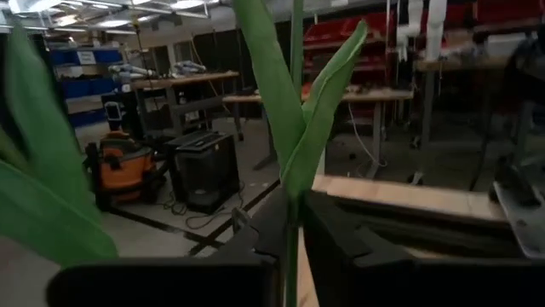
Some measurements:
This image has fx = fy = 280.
how much left or right till im lined up with the leaf at (43, 222)
Left: 7.7 centimeters.
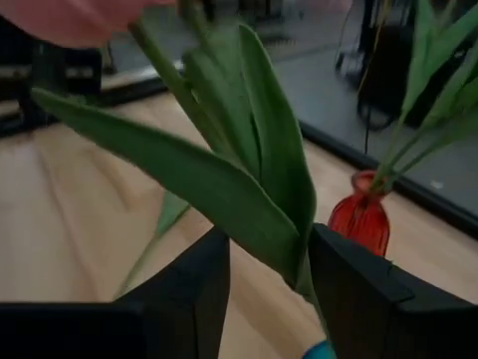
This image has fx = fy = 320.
how much left or right till im lined up with the leaf at (213, 184)
Left: 1.8 centimeters.
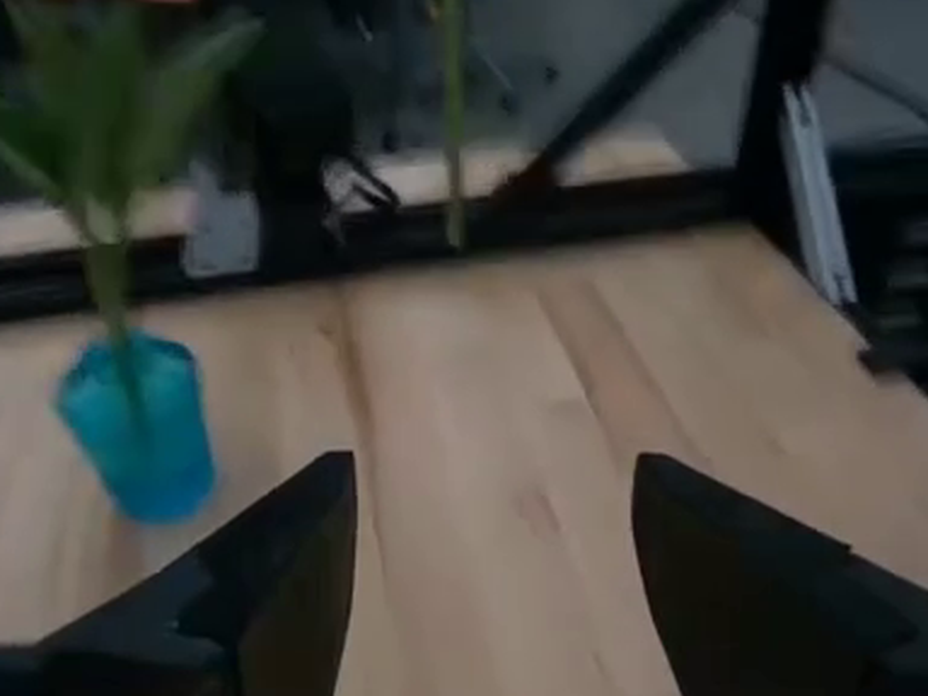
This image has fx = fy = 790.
how much left or right till im lined up with the leaf at (192, 73)
Left: 9.2 centimeters.
